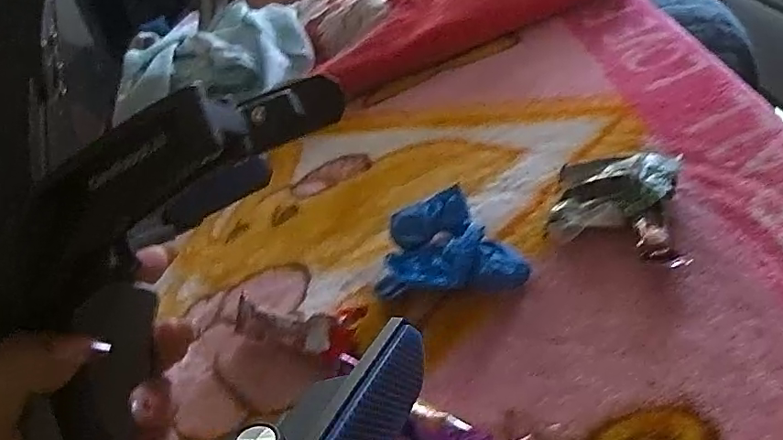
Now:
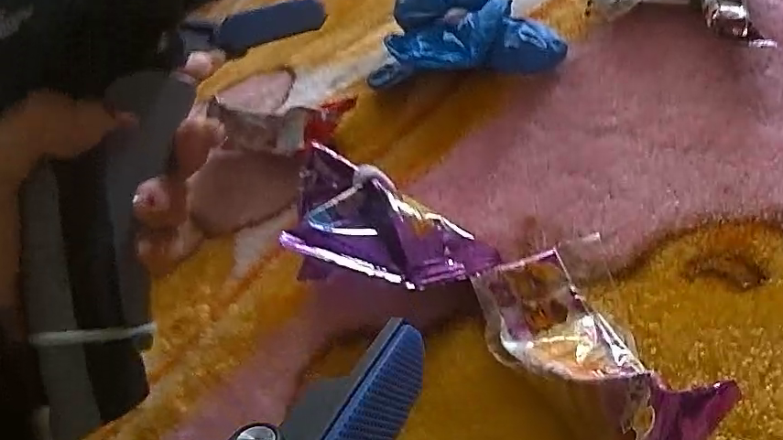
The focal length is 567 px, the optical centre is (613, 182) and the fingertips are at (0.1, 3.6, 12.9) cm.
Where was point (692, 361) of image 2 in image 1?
out of view
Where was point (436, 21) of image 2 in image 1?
[425, 244]
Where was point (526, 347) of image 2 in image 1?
out of view
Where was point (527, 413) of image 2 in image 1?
out of view
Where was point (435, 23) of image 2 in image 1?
[425, 246]
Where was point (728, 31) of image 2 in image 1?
[652, 254]
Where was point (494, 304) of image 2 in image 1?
out of view
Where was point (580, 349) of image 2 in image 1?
out of view
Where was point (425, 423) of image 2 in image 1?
out of view
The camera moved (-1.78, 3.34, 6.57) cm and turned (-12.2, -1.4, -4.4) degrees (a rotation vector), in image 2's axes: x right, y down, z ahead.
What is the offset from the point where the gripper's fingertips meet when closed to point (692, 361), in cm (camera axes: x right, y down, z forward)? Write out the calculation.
Match in image 1: out of view, so can't triangulate
Depth: about 13.8 cm
Right of the camera: about 2.0 cm
Down from the camera: about 4.5 cm
Offset = (right, down, depth) - fingertips = (2.0, 4.5, 13.8) - (0.1, 3.6, 12.9) = (1.9, 0.9, 0.9) cm
If I closed now, would that point be between the fingertips? maybe
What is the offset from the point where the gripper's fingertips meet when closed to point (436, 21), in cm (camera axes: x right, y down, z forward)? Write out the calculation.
Match in image 1: (425, 244)
Lens distortion: too large to triangulate
Depth: about 23.5 cm
Right of the camera: about -7.8 cm
Down from the camera: about -7.1 cm
Offset = (right, down, depth) - fingertips = (-7.8, -7.1, 23.5) - (0.1, 3.6, 12.9) = (-7.9, -10.7, 10.6) cm
If I closed now, would that point be between the fingertips? no
